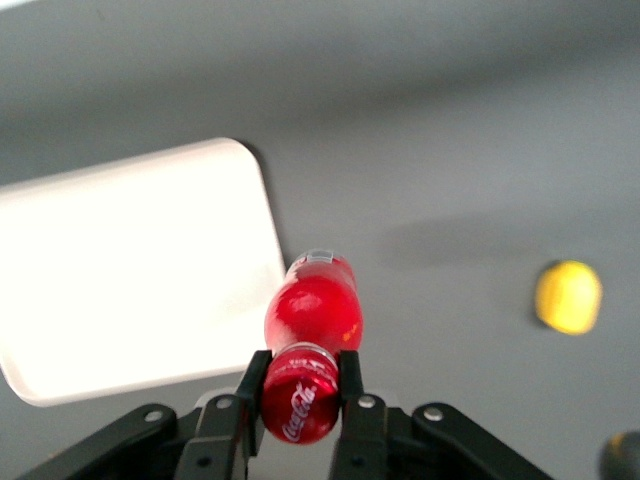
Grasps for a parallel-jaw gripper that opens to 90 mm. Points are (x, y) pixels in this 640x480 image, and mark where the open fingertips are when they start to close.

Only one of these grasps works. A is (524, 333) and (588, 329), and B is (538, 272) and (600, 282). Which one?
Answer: B

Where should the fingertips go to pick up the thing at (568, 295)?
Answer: [[533, 327], [599, 289]]

